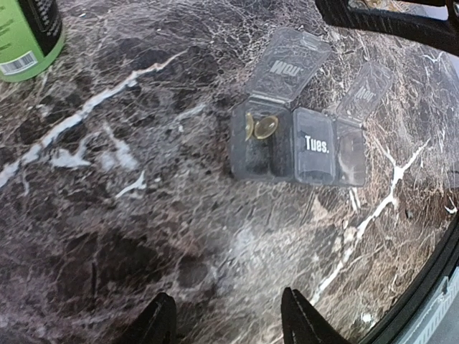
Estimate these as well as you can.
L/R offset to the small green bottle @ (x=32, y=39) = left: 8.8 cm
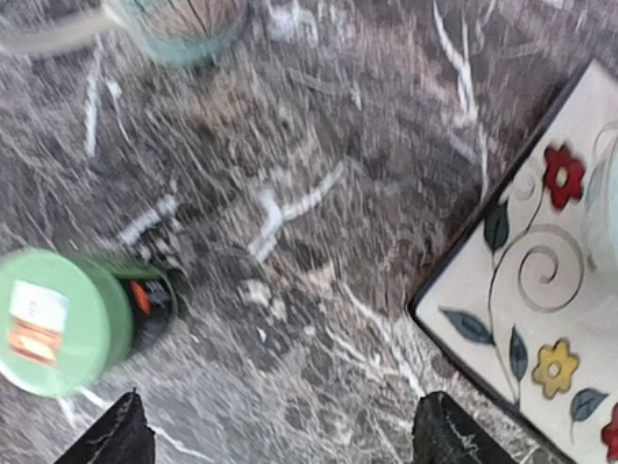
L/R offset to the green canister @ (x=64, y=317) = left: 7.0 cm
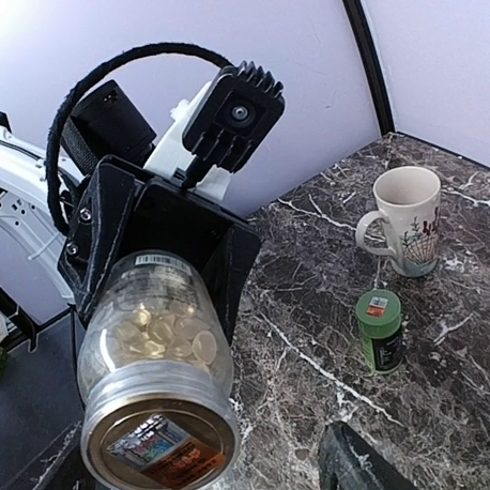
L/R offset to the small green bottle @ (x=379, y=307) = right: 18.1 cm
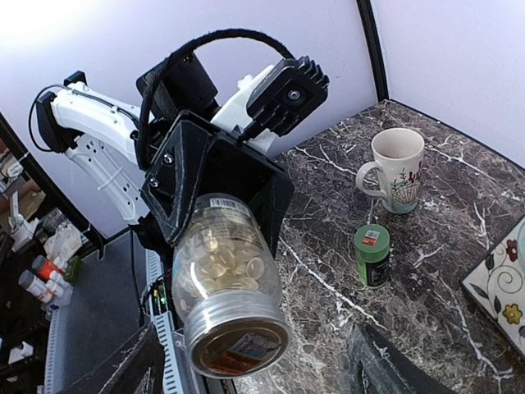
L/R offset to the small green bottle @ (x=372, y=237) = right: 15.8 cm
